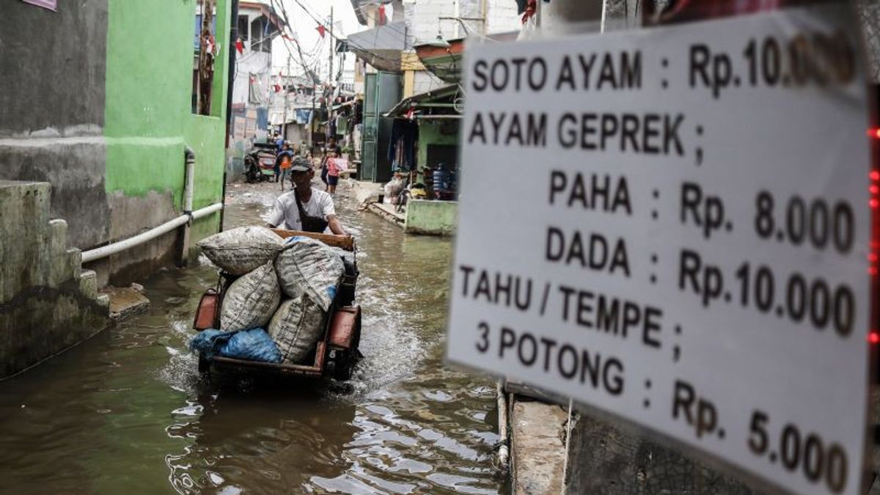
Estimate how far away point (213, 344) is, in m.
6.199
